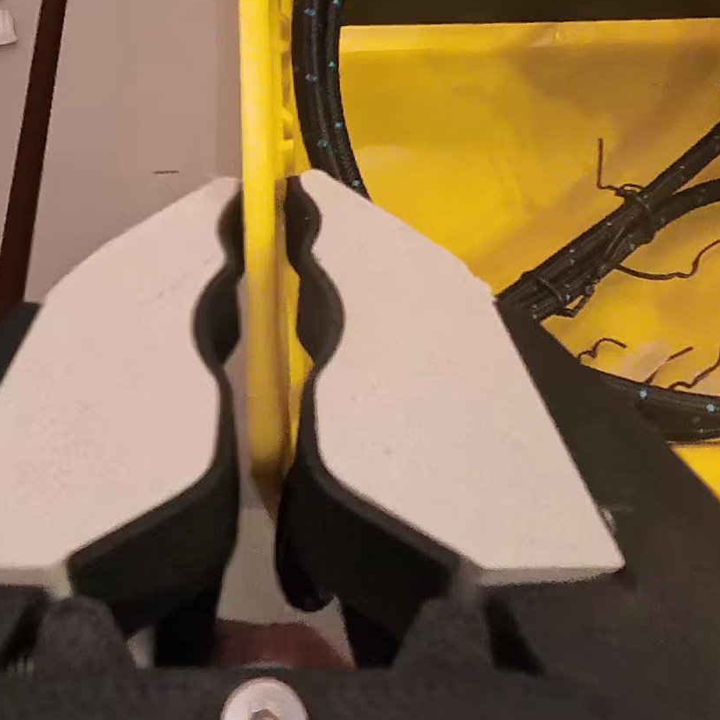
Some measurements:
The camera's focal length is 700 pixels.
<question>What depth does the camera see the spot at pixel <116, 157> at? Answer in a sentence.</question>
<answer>The camera is separated from the spot at pixel <116, 157> by 0.213 metres.</answer>
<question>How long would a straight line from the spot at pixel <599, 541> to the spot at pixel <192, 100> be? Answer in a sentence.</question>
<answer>The straight-line distance between the spot at pixel <599, 541> and the spot at pixel <192, 100> is 0.195 metres.</answer>
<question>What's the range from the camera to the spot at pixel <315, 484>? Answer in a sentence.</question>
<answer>The distance between the lens and the spot at pixel <315, 484> is 0.074 metres.</answer>
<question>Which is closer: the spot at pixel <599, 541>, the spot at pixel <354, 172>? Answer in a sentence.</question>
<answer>Of the spot at pixel <599, 541> and the spot at pixel <354, 172>, the shallower in depth is the spot at pixel <599, 541>.</answer>
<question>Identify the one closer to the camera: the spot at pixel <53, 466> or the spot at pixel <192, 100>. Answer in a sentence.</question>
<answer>Between the spot at pixel <53, 466> and the spot at pixel <192, 100>, the one closer to the camera is the spot at pixel <53, 466>.</answer>
